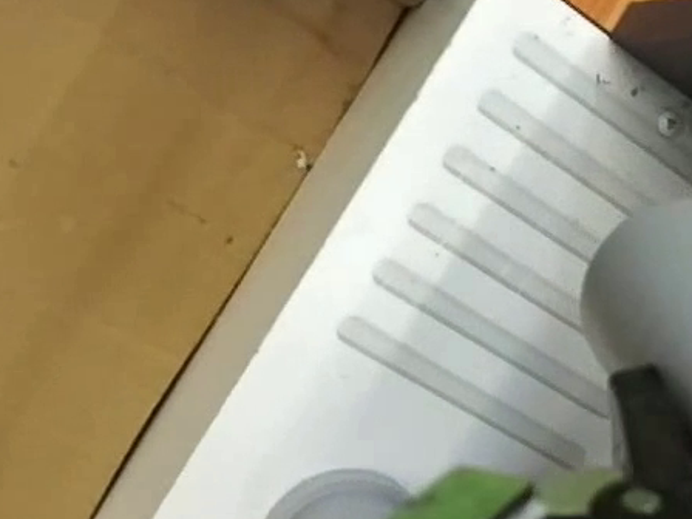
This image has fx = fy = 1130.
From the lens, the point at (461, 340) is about 0.32 m away.
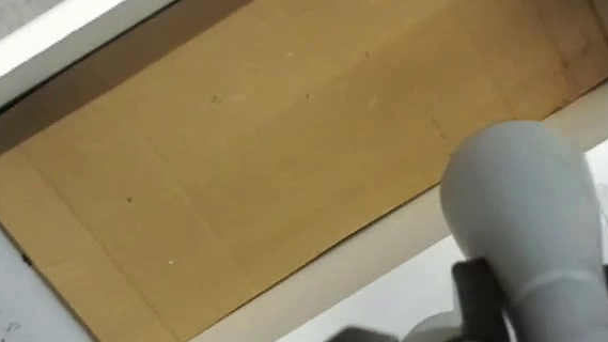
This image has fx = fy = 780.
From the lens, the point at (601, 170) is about 0.32 m away.
